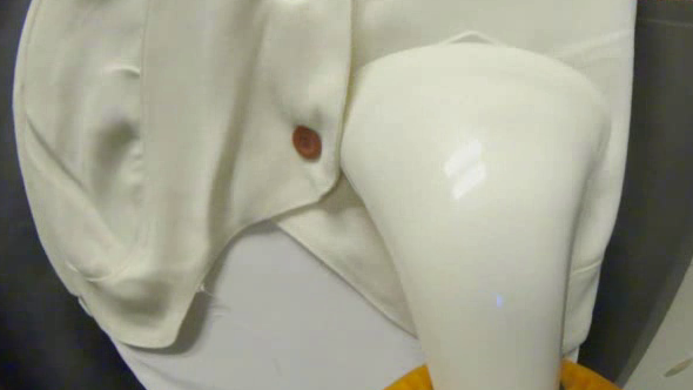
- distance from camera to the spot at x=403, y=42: 121 mm
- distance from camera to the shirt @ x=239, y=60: 134 mm
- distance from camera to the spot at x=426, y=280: 103 mm
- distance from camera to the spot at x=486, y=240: 94 mm
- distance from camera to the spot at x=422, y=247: 104 mm
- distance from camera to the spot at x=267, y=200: 154 mm
